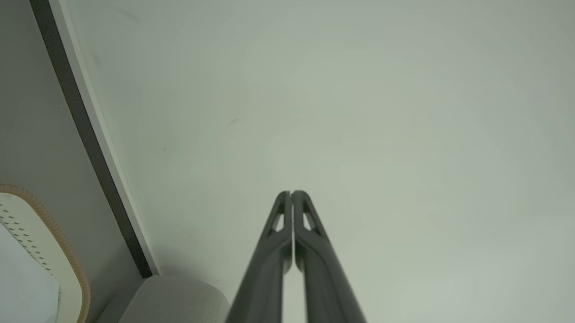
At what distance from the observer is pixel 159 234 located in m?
0.736

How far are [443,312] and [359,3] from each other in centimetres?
104.8

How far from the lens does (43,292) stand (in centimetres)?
38.9

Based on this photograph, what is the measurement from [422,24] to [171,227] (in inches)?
31.29

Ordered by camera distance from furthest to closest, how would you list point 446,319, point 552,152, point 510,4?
1. point 446,319
2. point 552,152
3. point 510,4

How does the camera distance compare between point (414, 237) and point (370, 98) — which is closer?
point (370, 98)

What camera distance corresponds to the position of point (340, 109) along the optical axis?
0.557 m

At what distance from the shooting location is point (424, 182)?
63.4 centimetres

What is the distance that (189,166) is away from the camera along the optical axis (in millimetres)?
629

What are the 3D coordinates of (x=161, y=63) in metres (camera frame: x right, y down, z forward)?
(-0.261, -0.204, 0.522)

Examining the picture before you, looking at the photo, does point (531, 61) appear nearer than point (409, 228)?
Yes

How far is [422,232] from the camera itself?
705 mm

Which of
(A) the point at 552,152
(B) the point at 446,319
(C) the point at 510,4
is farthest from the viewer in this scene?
(B) the point at 446,319

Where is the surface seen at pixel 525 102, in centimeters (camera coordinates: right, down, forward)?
(52.3, -13.2, 53.6)

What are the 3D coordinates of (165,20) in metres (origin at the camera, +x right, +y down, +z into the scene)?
(-0.234, -0.272, 0.487)

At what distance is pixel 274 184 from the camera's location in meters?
0.646

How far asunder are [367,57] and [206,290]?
2.322ft

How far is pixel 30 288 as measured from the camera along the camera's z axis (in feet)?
1.222

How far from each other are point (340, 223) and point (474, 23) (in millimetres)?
537

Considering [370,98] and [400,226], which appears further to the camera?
[400,226]

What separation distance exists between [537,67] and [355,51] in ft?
1.259

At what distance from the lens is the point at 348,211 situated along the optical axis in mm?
680

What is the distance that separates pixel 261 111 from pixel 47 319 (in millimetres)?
557
